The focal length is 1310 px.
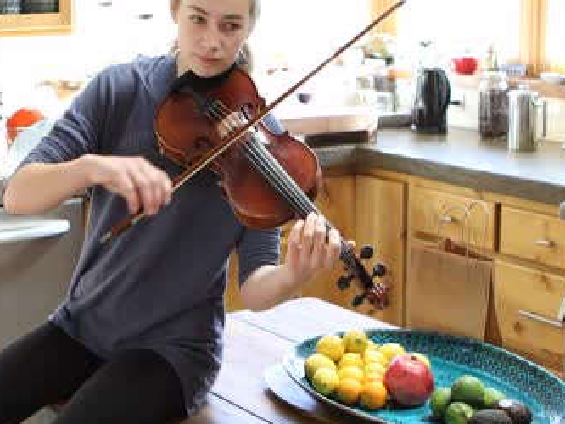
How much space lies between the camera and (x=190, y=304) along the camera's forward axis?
2.33 meters

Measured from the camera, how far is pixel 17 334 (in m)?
3.70

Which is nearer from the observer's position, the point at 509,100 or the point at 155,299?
the point at 155,299

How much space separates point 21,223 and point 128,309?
1.42 metres

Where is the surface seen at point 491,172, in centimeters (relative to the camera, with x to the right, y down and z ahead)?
(59, -11, 373)

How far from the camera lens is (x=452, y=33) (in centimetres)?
487

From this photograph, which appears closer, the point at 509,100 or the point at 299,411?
the point at 299,411

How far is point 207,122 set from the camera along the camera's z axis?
2295 mm

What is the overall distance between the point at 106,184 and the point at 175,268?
1.10 feet

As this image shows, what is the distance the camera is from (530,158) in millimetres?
3998

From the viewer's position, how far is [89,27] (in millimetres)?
4413

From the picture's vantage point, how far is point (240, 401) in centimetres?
223

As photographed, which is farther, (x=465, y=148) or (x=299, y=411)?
(x=465, y=148)

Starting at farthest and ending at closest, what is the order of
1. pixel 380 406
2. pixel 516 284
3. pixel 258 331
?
pixel 516 284, pixel 258 331, pixel 380 406

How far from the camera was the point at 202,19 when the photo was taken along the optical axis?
2286 mm

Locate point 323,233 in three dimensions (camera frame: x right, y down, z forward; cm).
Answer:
(7, 3, 210)

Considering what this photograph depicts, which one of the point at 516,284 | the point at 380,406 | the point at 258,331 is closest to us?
the point at 380,406

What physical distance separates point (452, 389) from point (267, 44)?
2952mm

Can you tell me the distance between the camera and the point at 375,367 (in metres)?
2.12

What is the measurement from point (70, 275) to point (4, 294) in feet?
0.66

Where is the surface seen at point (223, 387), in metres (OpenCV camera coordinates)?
(-0.10, 0.31, 2.29)

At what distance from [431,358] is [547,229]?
1423mm

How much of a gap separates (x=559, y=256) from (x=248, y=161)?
160 cm
